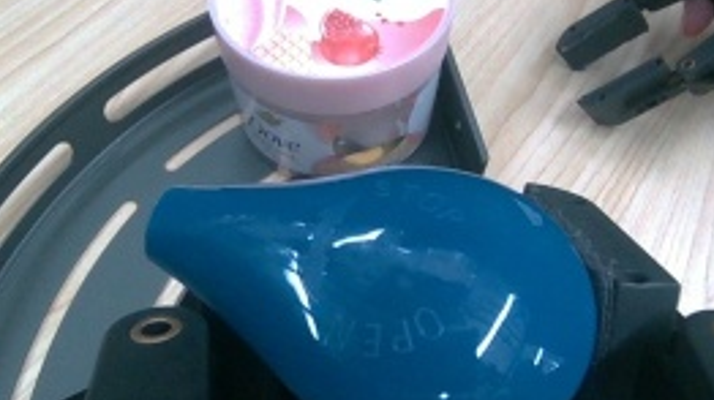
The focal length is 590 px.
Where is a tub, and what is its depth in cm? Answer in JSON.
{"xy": [331, 31], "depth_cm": 21.8}
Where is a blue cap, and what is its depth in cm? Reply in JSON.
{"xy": [393, 322], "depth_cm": 6.8}
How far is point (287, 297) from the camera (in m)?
0.072
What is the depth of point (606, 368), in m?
0.079
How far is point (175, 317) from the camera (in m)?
0.077
